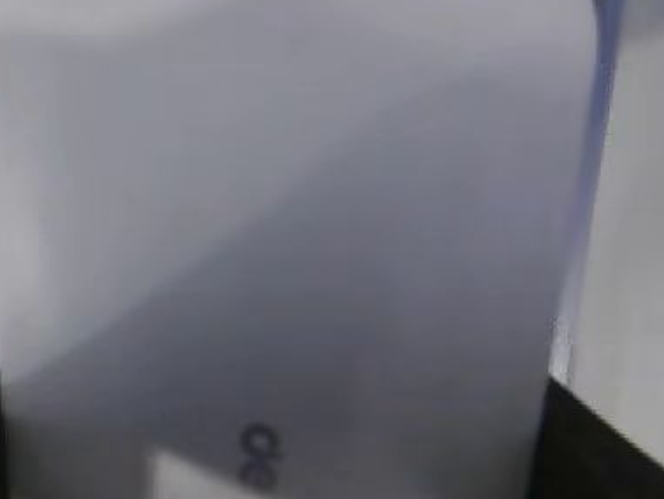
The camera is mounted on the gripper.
the white oblong plastic eraser near (281, 208) relative to the jaws, all three axes please

Right: 2 millimeters, up: 39 millimeters, back: 19 millimeters

